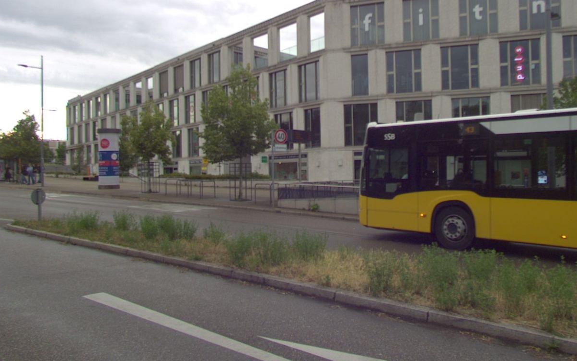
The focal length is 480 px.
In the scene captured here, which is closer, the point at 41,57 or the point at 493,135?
the point at 493,135

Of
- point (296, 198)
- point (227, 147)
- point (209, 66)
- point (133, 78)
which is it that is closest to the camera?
point (296, 198)

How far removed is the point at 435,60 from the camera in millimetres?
36444

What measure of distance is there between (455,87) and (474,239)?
28.7 meters

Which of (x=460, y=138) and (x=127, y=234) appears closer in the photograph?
(x=127, y=234)

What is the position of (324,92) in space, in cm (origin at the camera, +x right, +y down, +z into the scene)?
(299, -707, 3939)

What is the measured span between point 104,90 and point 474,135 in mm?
78324

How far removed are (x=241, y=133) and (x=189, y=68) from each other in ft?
123

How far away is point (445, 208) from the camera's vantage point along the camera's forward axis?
1062cm

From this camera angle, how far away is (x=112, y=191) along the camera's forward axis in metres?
32.1

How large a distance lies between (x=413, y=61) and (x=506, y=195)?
29.7 meters

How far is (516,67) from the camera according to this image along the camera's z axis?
35160mm

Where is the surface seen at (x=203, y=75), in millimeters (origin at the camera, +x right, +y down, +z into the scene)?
(-9688, -11729, 54335)

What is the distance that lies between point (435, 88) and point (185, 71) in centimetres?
3233

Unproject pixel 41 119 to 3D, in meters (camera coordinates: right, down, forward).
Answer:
(-19.75, -4.72, 38.29)

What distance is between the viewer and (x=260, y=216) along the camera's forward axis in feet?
57.7

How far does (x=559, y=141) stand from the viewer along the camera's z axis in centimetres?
1107

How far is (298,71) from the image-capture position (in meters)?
42.4

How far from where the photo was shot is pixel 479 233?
10.1 m

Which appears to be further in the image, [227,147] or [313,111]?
[313,111]

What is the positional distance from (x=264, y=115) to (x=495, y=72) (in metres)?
21.4

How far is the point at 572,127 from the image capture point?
8.77 m

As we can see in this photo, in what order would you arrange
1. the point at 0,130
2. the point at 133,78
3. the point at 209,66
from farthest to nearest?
the point at 133,78
the point at 209,66
the point at 0,130
